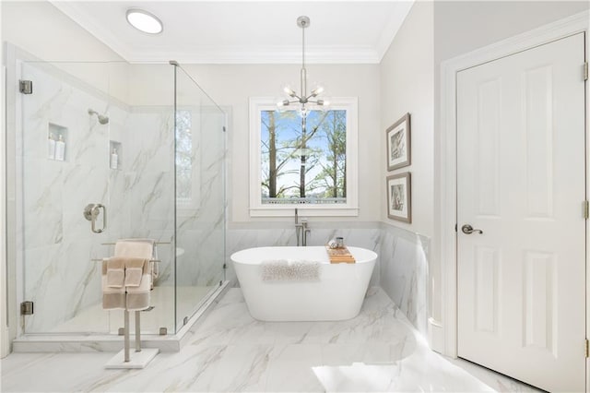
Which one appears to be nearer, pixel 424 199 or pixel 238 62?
pixel 424 199

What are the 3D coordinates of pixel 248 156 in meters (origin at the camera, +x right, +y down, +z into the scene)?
(-0.54, -0.46, 3.37)

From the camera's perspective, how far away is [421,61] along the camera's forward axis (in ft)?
7.35

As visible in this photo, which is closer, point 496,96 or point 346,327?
point 496,96

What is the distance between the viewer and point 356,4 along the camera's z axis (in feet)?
8.43

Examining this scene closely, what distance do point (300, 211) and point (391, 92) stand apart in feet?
5.23

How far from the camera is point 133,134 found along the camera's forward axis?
2217mm

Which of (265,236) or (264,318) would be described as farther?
(265,236)

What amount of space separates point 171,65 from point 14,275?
185 centimetres

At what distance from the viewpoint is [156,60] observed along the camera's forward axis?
335 centimetres

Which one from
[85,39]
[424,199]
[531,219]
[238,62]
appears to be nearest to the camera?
[531,219]

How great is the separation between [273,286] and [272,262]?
21cm

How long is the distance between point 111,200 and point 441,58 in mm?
2615

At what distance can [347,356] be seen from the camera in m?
2.00

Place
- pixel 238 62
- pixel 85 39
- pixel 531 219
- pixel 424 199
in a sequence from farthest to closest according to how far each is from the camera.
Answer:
pixel 238 62 → pixel 85 39 → pixel 424 199 → pixel 531 219

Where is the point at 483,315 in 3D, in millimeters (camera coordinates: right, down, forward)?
(1221, 773, 1884)

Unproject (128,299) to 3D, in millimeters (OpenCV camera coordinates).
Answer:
(-1078, 666, 1886)

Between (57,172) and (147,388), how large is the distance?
5.54ft

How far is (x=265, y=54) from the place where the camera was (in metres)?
3.31

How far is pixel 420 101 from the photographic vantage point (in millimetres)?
2266

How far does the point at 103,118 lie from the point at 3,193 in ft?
2.67

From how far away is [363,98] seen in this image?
3.37 metres

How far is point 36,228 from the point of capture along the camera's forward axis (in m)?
2.13
